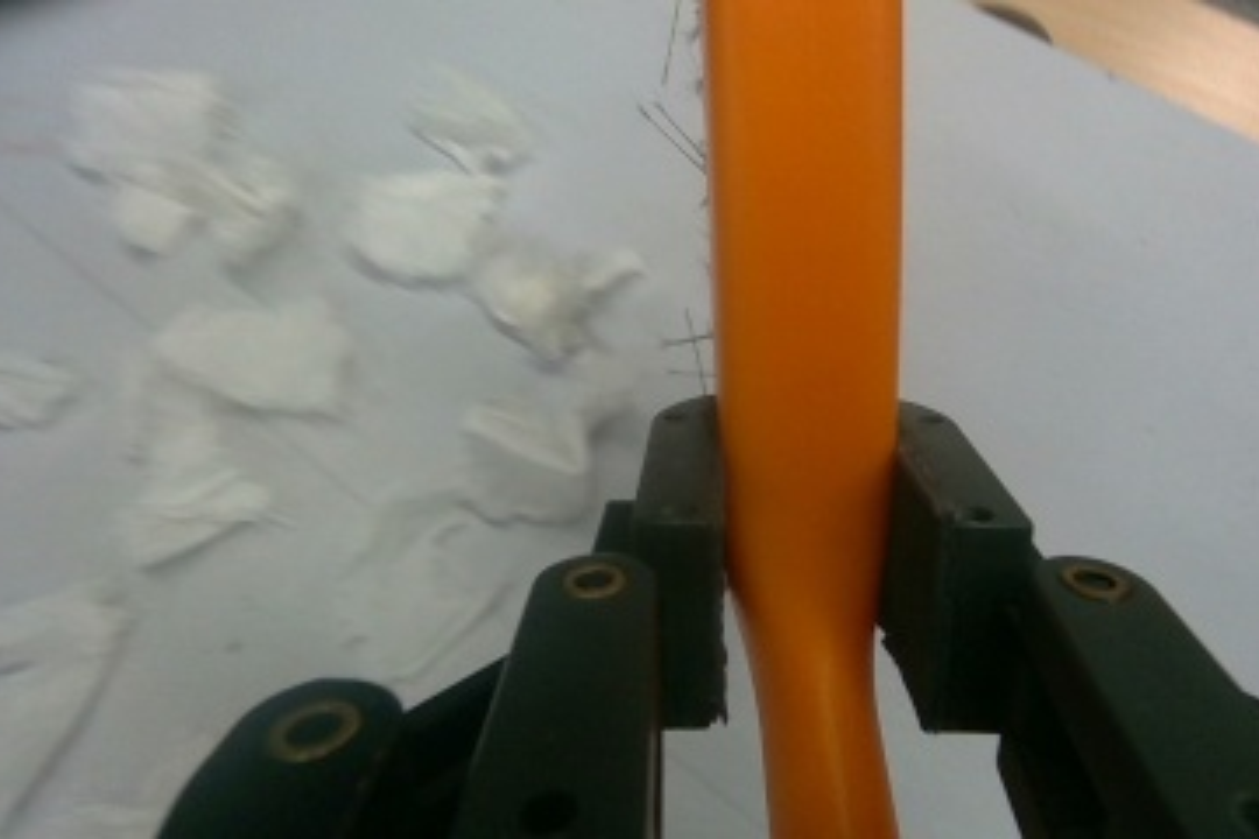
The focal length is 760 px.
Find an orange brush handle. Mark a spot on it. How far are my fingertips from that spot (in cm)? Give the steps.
Where the fingertips would meet: at (789, 463), depth ≈ 11.2 cm
Orange brush handle: at (806, 54), depth ≈ 7.9 cm
Ahead = object depth - fingertip depth = 7.9 - 11.2 = -3.3 cm
Right of the fingertips ≈ -0.1 cm
Down from the fingertips ≈ -4.4 cm
Total distance = √(ahead² + right² + down²) = √((-3.3)² + (-0.1)² + (-4.4)²) = 5.5 cm
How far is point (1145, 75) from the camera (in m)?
0.32
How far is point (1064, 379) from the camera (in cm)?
24.0
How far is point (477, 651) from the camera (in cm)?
19.7
